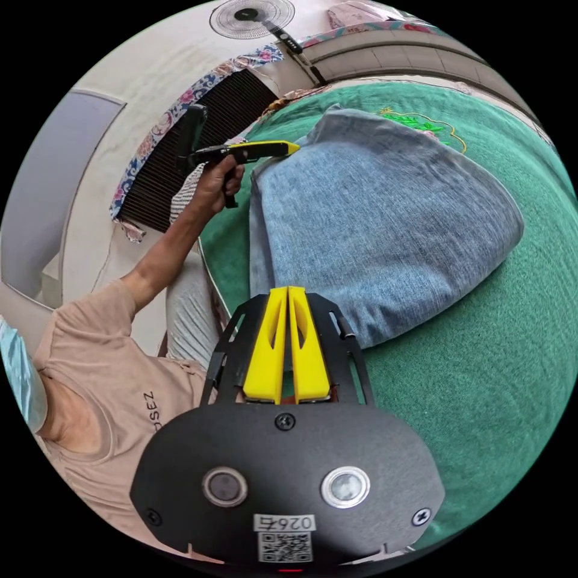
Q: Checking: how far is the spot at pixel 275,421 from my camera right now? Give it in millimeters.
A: Approximately 44 mm.
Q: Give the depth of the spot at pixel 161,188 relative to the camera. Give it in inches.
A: Approximately 34.6 in.
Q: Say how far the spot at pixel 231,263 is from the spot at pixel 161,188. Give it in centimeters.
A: Approximately 119.7 cm.
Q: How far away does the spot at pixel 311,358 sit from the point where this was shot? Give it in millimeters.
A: Approximately 71 mm.
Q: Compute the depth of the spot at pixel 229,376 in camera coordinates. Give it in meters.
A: Approximately 0.064 m.
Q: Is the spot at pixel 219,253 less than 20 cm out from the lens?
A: No.
